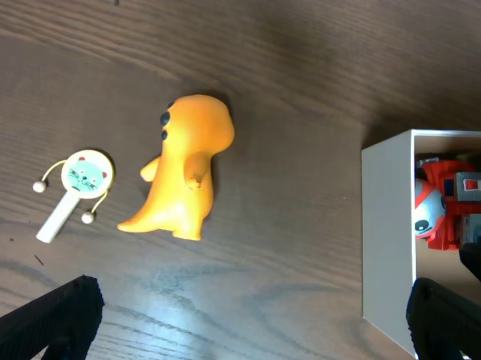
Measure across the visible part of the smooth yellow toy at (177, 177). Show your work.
True size: about 12.9 cm
Edge pixels: (160, 228), (207, 96)
Size in the image = sqrt((207 - 160)^2 + (228 - 96)^2) = 140 px
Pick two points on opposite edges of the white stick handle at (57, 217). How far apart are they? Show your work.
True size: about 5.3 cm
Edge pixels: (42, 240), (73, 195)
Size in the image = sqrt((73 - 42)^2 + (240 - 195)^2) = 55 px
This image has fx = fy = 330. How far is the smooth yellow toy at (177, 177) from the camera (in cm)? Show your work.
Distance from the camera = focal length * true size / size in the image = 330 * 12.9 / 140 = 30.4 cm
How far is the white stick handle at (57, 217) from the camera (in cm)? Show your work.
Distance from the camera = focal length * true size / size in the image = 330 * 5.3 / 55 = 31.8 cm
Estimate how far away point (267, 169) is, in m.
0.358
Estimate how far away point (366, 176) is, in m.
0.352
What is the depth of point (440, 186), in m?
0.317
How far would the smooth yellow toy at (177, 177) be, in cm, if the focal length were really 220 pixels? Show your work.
Distance from the camera = focal length * true size / size in the image = 220 * 12.9 / 140 = 20.3 cm
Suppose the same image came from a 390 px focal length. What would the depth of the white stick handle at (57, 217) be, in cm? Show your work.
Distance from the camera = focal length * true size / size in the image = 390 * 5.3 / 55 = 37.6 cm
